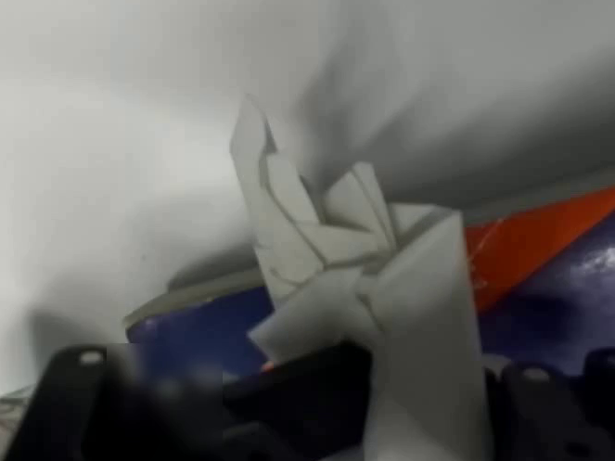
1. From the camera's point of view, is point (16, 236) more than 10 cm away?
Yes.
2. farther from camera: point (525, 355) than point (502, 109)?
No.
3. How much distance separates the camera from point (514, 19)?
About 20.8 cm.
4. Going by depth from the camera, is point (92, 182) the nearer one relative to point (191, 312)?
No.
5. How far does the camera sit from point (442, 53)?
About 21.3 cm.
